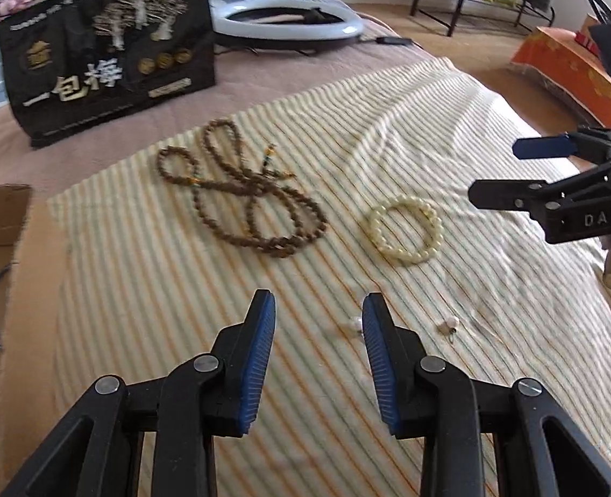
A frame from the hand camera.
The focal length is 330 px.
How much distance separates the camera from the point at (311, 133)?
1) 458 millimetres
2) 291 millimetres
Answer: 2)
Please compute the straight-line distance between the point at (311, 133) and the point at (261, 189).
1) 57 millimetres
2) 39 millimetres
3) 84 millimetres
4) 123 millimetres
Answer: 3)
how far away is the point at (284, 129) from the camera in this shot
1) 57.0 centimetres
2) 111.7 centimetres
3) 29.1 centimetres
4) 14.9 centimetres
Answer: 3)
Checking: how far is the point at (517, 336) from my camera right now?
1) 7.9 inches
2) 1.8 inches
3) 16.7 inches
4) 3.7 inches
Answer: 1)
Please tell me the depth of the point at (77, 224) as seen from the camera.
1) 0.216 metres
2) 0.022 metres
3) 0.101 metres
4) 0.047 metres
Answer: 1)
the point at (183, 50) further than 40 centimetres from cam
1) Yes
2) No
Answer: 2)
